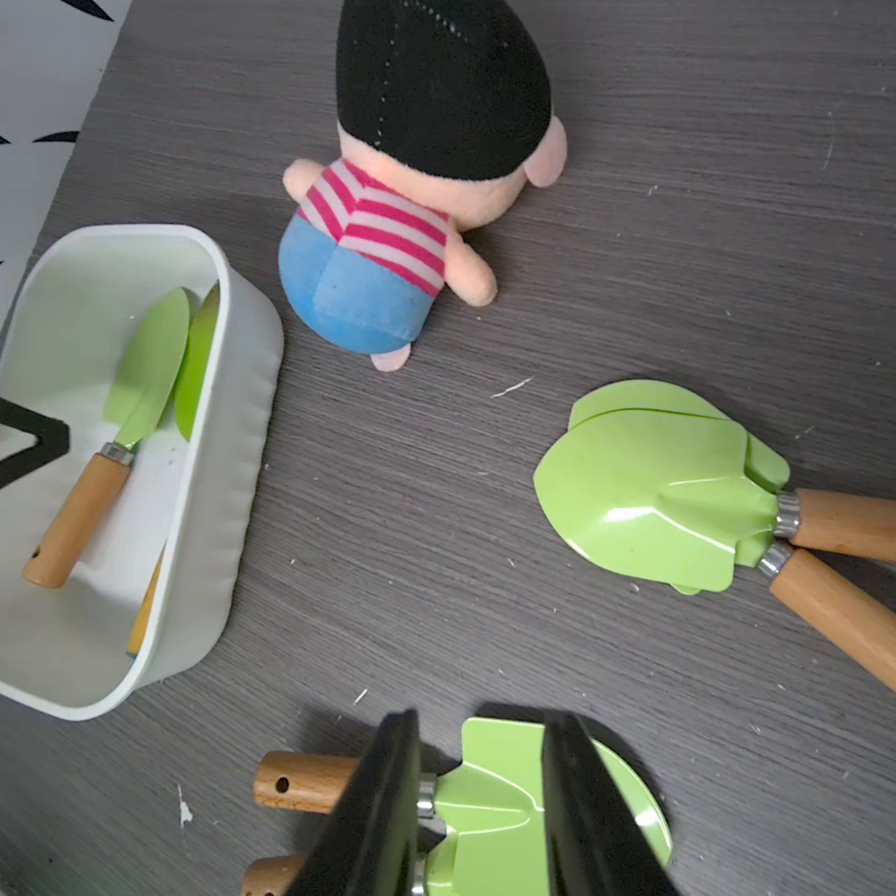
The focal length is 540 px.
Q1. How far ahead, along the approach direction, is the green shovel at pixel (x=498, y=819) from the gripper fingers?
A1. 8.4 cm

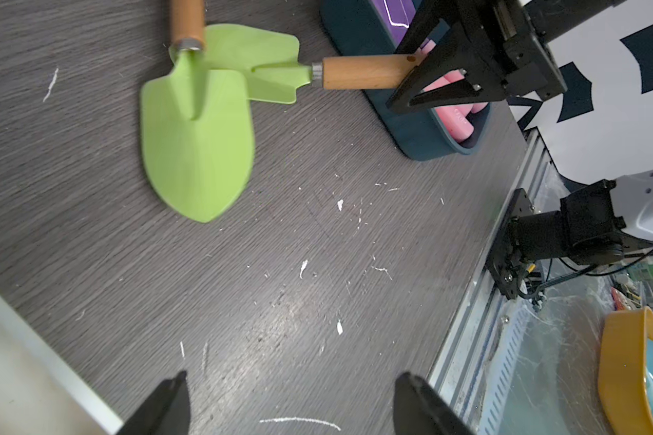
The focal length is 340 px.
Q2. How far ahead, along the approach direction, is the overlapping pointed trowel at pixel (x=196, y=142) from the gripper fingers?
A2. 15.0 cm

